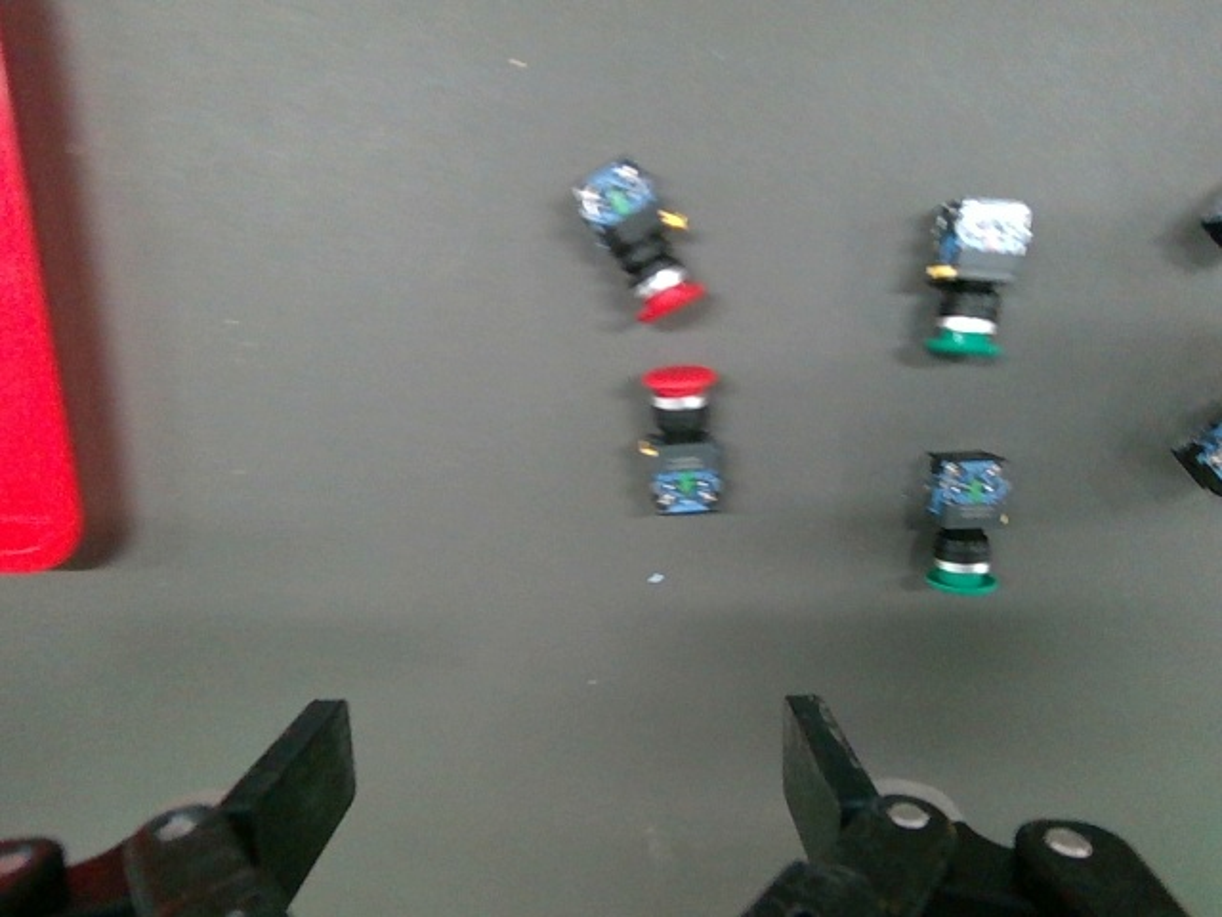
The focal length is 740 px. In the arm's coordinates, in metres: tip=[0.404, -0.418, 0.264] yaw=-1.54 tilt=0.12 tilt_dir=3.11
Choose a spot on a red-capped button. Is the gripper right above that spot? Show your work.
Red-capped button: pixel (669, 381)
Where the gripper would land: (602, 475)
Error right in the picture ≈ 0.037 m
Error up in the picture ≈ 0.056 m
Picture right, in the arm's axes = (cos(yaw), sin(yaw)) = (cos(-1.54), sin(-1.54)) = (0.031, -1.000)
Picture up, in the arm's axes = (-sin(yaw), cos(yaw)) = (1.000, 0.031)
Move = error right × picture right + error up × picture up = 0.037 × (0.031, -1.000) + 0.056 × (1.000, 0.031) = (0.057, -0.035) m
Goal = tip + move = (0.404, -0.418) + (0.057, -0.035) = (0.461, -0.453) m
Length of the move = √(0.057² + (-0.035)²) = 0.067 m
Lined up (within 0.02 m)? 0.067 ≥ 0.02, so no
